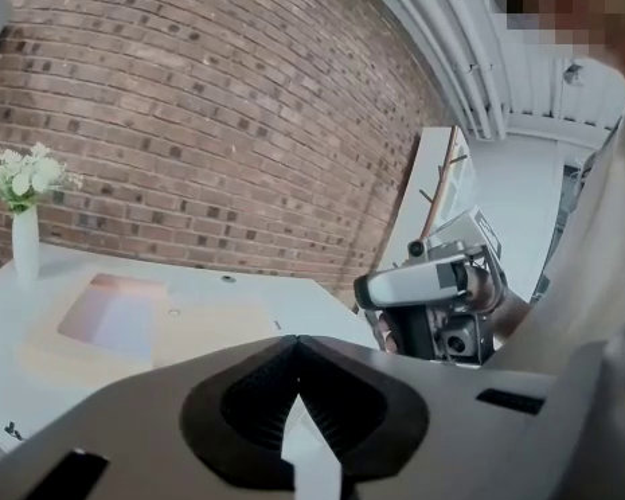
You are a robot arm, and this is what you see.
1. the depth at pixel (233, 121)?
62.8 cm
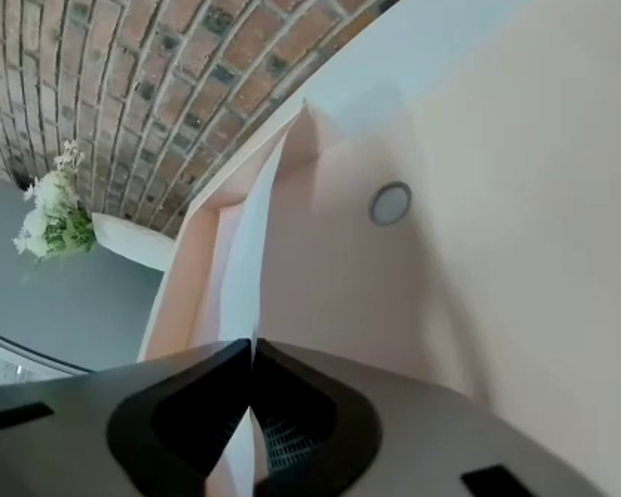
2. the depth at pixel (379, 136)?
16.3 cm
